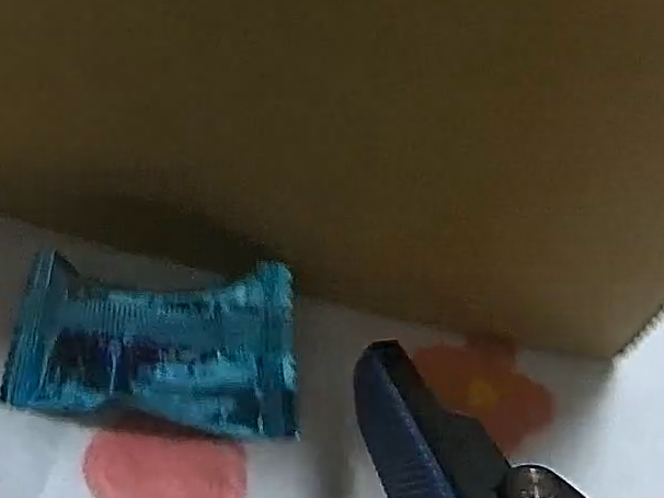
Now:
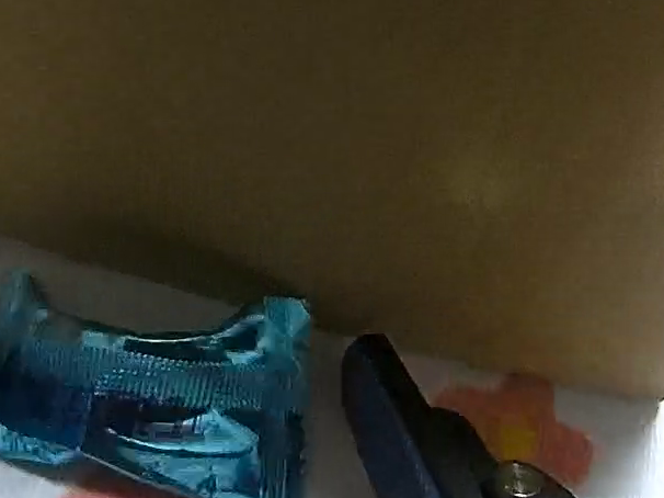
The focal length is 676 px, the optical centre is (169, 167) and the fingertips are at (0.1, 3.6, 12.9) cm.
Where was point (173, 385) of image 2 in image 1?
[184, 336]
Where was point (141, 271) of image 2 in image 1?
[154, 247]
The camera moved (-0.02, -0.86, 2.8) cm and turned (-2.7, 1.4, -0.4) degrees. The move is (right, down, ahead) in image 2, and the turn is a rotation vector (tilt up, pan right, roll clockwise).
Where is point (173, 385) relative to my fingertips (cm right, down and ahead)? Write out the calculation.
In image 1: (184, 336)
Lens distortion: small
Without the rotation = (184, 336) rotated by (2.7, -1.4, 0.4) degrees = (166, 303)
Disparity in y = 303 - 385 = -82 px
Pixels from centre = 303 - 167 = 136 px
Depth = (focal length × move down - pixels from centre × move ahead) / disparity = (676 × (-0.86) - 136 × 2.8) / (-82) = (-581.36 - 380.8) / (-82) = -962.16 / (-82) = 11.7 cm
Right of the camera = (x - centre x) × depth / focal length = (173 - 169) × 11.7 / 676 = 0.1 cm
Down from the camera = (y - centre y) × depth / focal length = (385 - 167) × 11.7 / 676 = 3.8 cm
From the fingertips = (right, down, depth) - fingertips = (0.1, 3.8, 11.7) - (0.1, 3.6, 12.9) = (0.0, 0.2, -1.2) cm
Is that point where the fingertips would close? yes
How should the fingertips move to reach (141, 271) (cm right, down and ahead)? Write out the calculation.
In image 1: (154, 247)
Lens distortion: small
Without the rotation = (154, 247) rotated by (2.7, -1.4, 0.4) degrees = (137, 215)
Disparity in y = 215 - 271 = -56 px
Pixels from centre = 215 - 167 = 48 px
Depth = (focal length × move down - pixels from centre × move ahead) / disparity = (676 × (-0.86) - 48 × 2.8) / (-56) = (-581.36 - 134.4) / (-56) = -715.76 / (-56) = 12.8 cm
Right of the camera = (x - centre x) × depth / focal length = (141 - 169) × 12.8 / 676 = -0.5 cm
Down from the camera = (y - centre y) × depth / focal length = (271 - 167) × 12.8 / 676 = 2.0 cm
From the fingertips = (right, down, depth) - fingertips = (-0.5, 2.0, 12.8) - (0.1, 3.6, 12.9) = (-0.6, -1.6, -0.1) cm
Is that point where the fingertips would close? maybe
